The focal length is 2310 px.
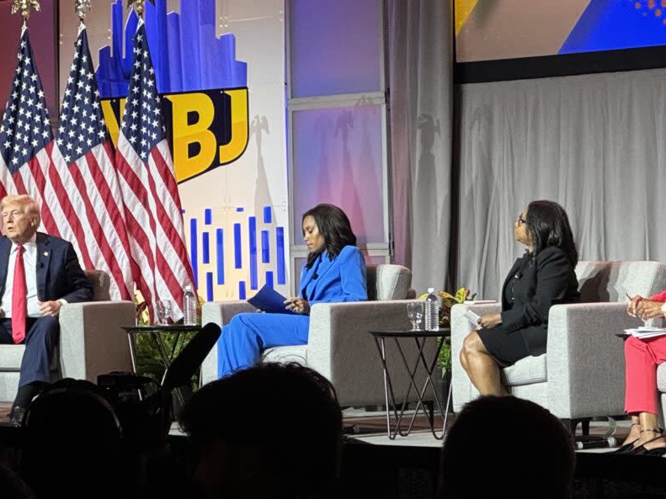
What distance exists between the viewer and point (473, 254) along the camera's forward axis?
14.2 metres

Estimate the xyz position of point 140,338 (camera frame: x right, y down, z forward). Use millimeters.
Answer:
(-1135, 525, 13622)

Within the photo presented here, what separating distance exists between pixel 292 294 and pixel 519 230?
4.76 metres

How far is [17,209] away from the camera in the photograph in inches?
495

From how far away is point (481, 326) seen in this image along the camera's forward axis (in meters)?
10.8

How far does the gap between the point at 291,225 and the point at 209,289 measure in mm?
859

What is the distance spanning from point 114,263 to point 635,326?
17.7ft

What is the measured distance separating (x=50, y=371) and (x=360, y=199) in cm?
344

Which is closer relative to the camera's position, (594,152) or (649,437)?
(649,437)

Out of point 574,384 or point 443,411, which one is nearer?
point 574,384

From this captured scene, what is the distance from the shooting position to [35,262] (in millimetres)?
12629

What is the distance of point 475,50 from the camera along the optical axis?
561 inches

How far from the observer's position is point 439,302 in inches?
478

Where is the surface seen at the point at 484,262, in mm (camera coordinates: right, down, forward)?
(934, 83, 14221)

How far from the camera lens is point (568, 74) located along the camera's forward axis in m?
13.9

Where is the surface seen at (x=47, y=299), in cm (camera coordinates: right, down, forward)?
(-154, 27, 1250)

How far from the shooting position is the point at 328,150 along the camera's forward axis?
15.0 meters

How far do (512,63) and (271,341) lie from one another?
3.18 metres

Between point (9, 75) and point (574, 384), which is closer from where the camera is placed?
point (574, 384)

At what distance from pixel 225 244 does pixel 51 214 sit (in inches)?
51.5

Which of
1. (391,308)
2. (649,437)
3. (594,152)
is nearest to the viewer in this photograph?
(649,437)

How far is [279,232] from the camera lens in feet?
50.2

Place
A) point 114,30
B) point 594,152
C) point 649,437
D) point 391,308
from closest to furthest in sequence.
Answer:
1. point 649,437
2. point 391,308
3. point 594,152
4. point 114,30
